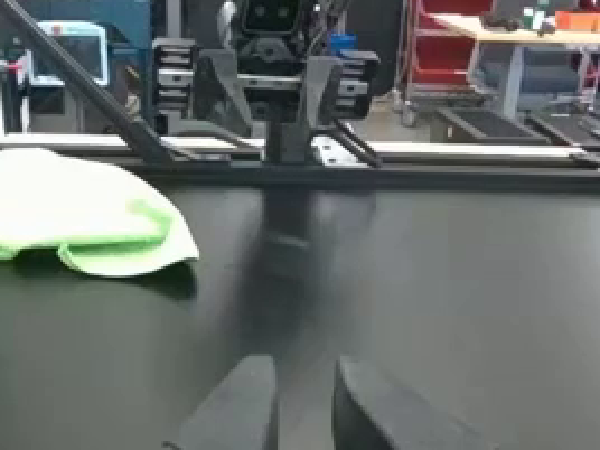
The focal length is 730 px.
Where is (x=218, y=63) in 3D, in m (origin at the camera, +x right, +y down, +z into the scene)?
(-0.065, -0.125, 0.565)

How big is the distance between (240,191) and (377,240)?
16.9cm

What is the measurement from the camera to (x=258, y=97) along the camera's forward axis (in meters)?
0.605

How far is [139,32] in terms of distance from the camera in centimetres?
266.1

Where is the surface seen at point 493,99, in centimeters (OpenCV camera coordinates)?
(87.8, -57.3, 345.2)

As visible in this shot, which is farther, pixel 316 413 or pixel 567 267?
pixel 567 267

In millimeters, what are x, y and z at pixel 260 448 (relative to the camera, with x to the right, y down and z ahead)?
(-4, 23, 73)

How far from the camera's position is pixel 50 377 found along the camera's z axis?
0.410 meters

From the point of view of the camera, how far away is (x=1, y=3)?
0.683 m

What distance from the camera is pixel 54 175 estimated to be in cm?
61.6

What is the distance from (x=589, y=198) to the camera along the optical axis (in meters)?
0.766

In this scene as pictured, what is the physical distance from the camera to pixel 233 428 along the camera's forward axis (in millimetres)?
77

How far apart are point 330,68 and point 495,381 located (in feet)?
0.932

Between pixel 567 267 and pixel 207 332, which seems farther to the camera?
pixel 567 267

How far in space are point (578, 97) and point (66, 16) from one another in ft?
8.693

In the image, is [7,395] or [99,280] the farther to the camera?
[99,280]

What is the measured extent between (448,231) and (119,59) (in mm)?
2240

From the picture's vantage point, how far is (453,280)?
1.852 ft

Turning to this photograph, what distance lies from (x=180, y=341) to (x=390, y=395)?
0.383 m

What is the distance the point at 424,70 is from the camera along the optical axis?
13.098 feet

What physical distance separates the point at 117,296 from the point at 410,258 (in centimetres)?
24.0
